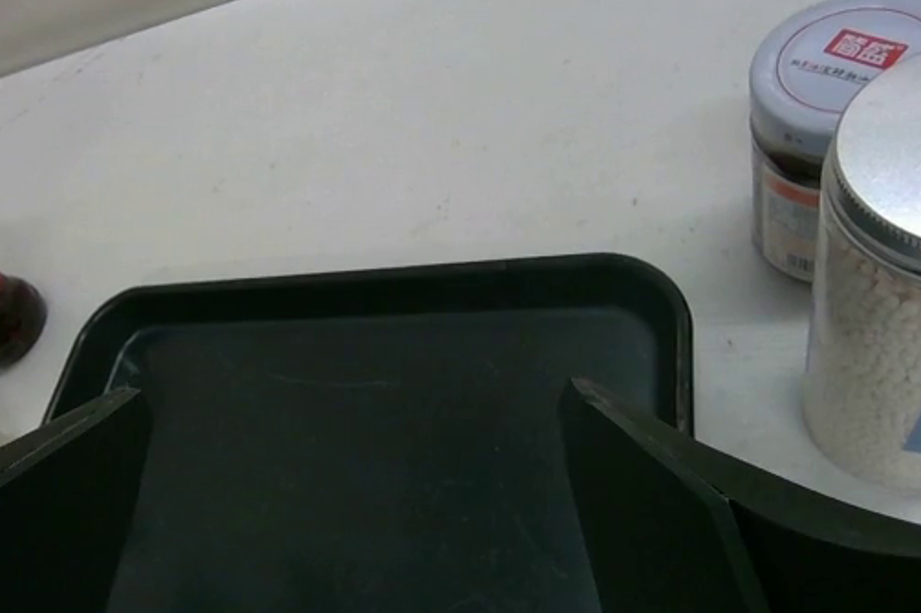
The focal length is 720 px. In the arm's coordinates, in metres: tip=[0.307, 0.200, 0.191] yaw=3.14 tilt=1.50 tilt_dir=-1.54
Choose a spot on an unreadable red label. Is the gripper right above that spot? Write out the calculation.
Unreadable red label: pixel (850, 44)
Where the gripper would land: (555, 586)
Gap right in the image ~ 0.140 m
Gap up in the image ~ 0.128 m
Image right, in the arm's axes = (cos(yaw), sin(yaw)) = (cos(3.14), sin(3.14)) = (-1.000, 0.002)
Image up, in the arm's axes = (-sin(yaw), cos(yaw)) = (-0.002, -1.000)
Move = gap right * image right + gap up * image up = 0.140 * (-1.000, 0.002) + 0.128 * (-0.002, -1.000) = (-0.140, -0.128) m
Goal = tip + move = (0.307, 0.200) + (-0.140, -0.128) = (0.167, 0.072) m
Distance to move = sqrt((-0.140)**2 + (-0.128)**2) = 0.190 m
Lined up (within 0.02 m)? 0.190 >= 0.02, so no
